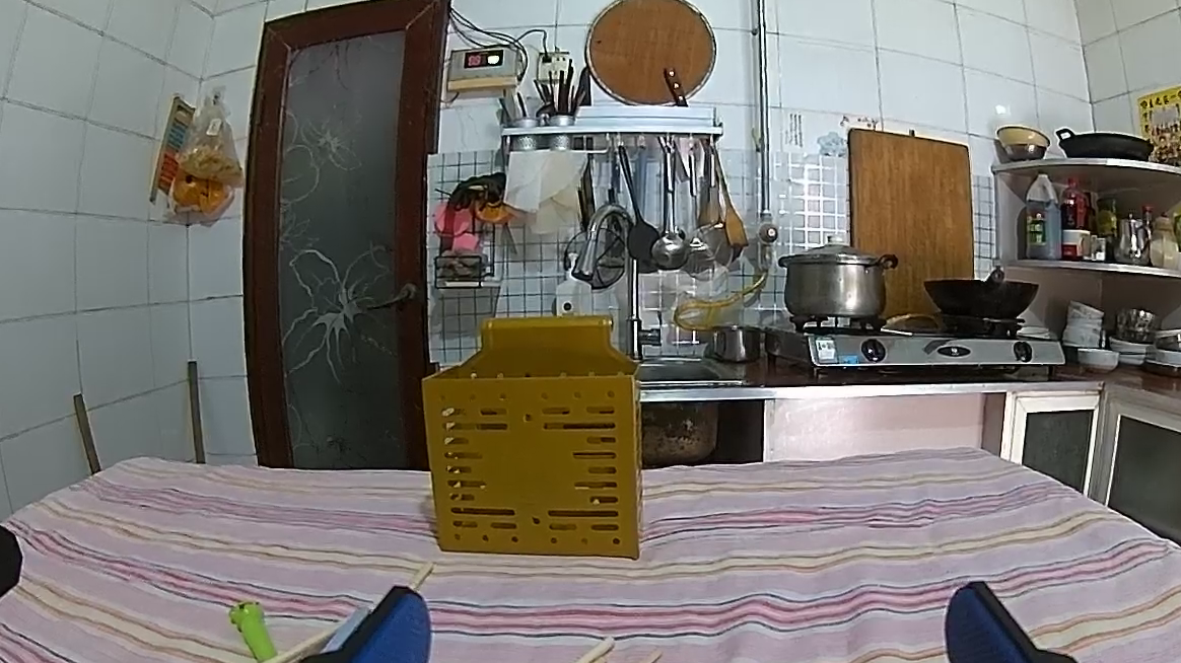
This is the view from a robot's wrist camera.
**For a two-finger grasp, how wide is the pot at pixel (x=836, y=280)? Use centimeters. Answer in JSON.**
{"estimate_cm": 23.4}

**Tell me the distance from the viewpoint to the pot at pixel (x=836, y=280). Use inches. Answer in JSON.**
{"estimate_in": 54.1}

